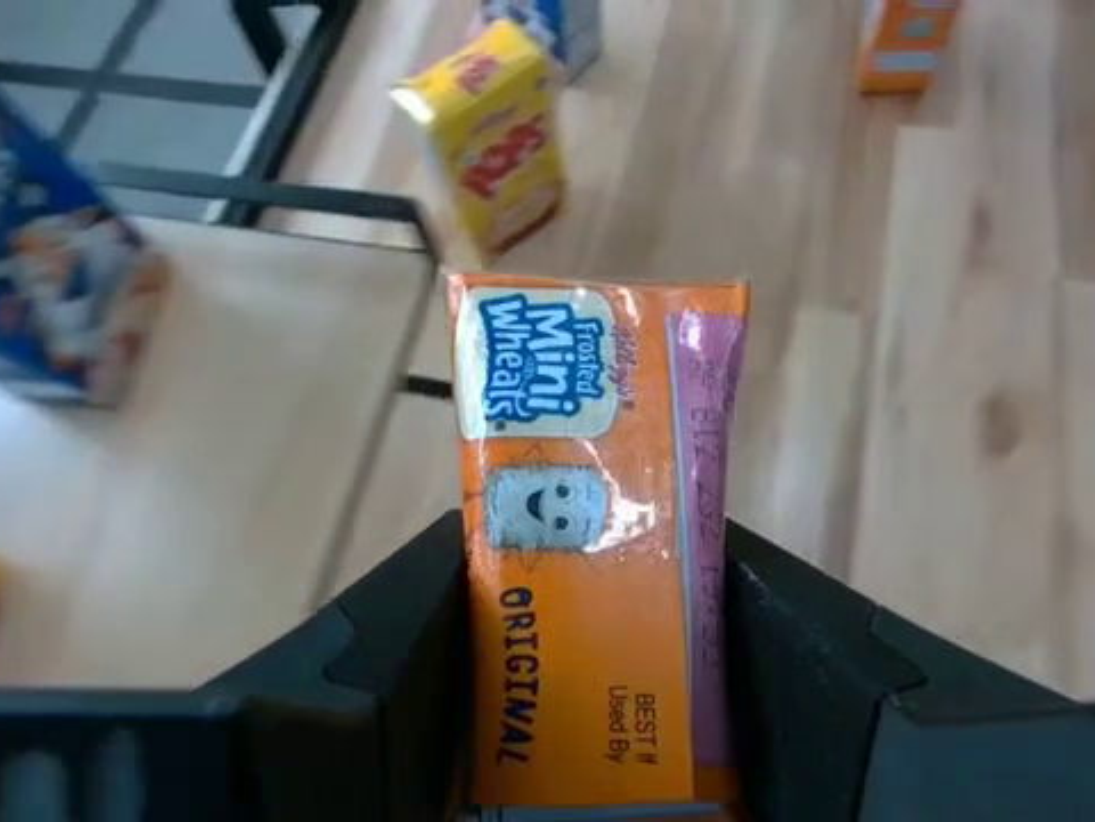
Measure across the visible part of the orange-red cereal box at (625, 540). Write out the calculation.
Real size: about 3.0 cm
Endpoints: (466, 540), (722, 540)
Size in pixels = 722 - 466 = 256 px
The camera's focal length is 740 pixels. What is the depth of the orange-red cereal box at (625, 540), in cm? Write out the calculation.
Depth = focal length * real size / size in pixels = 740 * 3.0 / 256 = 8.7 cm
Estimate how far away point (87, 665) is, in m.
0.258
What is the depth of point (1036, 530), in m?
0.366
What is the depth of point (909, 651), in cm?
6.5
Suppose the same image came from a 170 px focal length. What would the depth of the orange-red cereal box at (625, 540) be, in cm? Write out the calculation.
Depth = focal length * real size / size in pixels = 170 * 3.0 / 256 = 2.0 cm
